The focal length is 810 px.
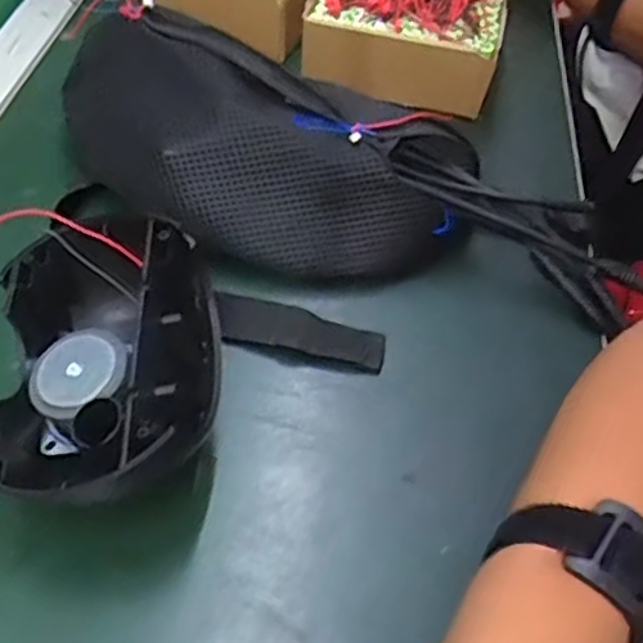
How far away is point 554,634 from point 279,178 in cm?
28.5

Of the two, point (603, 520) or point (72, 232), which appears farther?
point (72, 232)

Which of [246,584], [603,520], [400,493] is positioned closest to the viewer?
[603,520]

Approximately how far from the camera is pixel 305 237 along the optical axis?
1.513 ft

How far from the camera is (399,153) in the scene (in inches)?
18.68

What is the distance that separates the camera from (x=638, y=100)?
0.80m

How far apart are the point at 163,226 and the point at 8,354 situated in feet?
0.33

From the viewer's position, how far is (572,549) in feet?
0.94

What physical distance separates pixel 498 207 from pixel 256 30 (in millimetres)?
251

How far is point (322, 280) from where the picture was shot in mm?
461

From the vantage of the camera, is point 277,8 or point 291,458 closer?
point 291,458

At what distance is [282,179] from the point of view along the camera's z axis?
458 millimetres

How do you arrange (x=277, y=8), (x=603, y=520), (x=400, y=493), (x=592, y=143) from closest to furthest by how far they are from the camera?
(x=603, y=520), (x=400, y=493), (x=277, y=8), (x=592, y=143)

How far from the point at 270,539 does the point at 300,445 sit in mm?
52

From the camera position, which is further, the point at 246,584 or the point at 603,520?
the point at 246,584

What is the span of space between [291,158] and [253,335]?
10.4 cm

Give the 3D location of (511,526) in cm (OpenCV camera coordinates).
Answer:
(7.1, 7.6, 30.1)

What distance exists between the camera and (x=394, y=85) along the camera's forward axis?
1.895 feet

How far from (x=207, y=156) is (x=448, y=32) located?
206mm

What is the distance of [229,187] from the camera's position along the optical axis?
1.498ft

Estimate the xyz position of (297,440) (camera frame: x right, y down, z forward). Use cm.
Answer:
(-1.2, 5.8, 39.8)

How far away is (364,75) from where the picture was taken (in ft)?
1.92

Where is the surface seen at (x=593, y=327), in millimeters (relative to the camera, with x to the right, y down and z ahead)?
(154, 3, 452)
